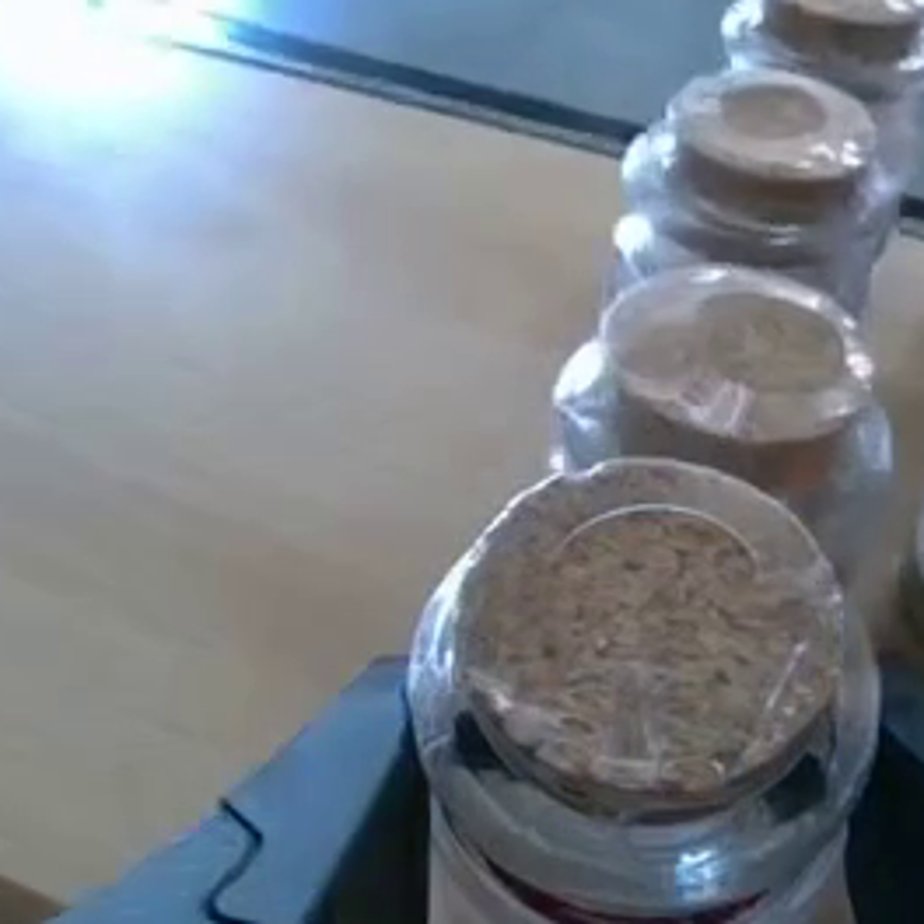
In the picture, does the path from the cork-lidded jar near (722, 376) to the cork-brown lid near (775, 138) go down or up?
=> up
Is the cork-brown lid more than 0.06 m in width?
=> no
